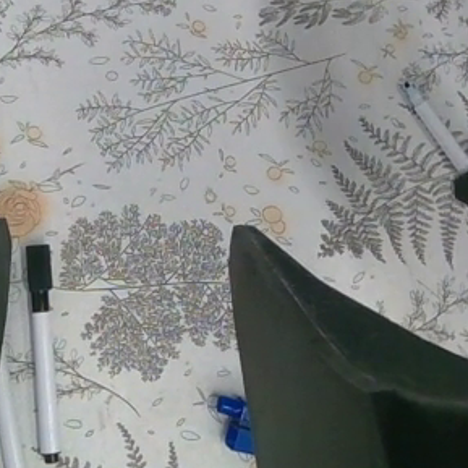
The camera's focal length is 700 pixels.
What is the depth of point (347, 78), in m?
0.422
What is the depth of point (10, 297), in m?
0.352
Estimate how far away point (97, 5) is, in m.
0.403
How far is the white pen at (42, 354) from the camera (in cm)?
33.4
